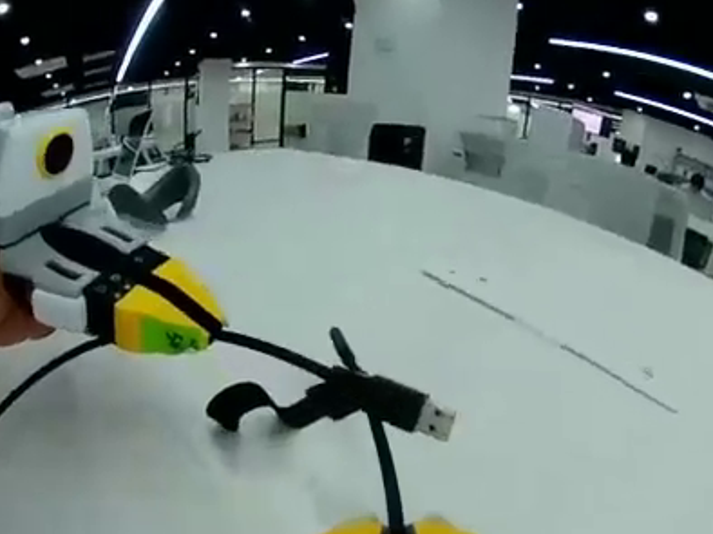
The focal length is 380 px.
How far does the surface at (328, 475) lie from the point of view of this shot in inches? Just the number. 6.8
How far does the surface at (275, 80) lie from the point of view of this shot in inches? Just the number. 232.5
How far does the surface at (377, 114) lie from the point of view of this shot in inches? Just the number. 119.5
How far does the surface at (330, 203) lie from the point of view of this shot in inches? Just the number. 28.1
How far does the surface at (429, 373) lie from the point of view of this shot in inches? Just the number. 10.0
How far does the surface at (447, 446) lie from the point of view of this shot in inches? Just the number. 7.6
